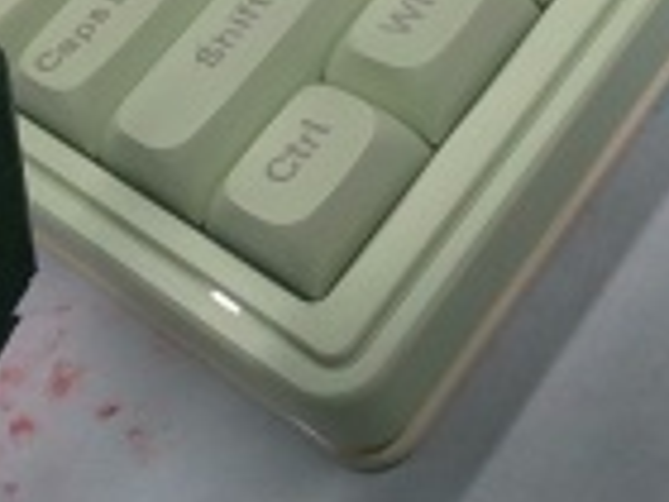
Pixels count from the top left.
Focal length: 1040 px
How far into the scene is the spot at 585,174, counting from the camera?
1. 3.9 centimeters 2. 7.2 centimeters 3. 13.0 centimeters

3

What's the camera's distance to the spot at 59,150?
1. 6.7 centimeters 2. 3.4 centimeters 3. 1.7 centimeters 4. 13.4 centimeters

4

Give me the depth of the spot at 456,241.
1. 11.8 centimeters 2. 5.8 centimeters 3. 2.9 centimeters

1

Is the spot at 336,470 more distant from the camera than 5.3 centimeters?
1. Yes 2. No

1

